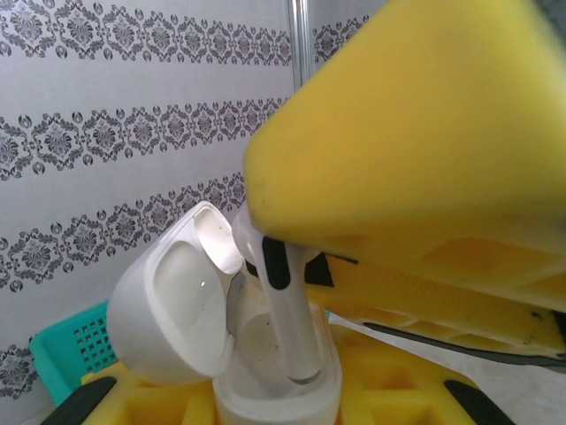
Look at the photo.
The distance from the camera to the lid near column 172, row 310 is 5.2cm.
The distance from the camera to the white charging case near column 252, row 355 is 6.3cm.
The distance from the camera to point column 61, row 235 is 45.4cm.
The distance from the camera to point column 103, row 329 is 49.4cm.
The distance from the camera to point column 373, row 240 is 3.9cm.
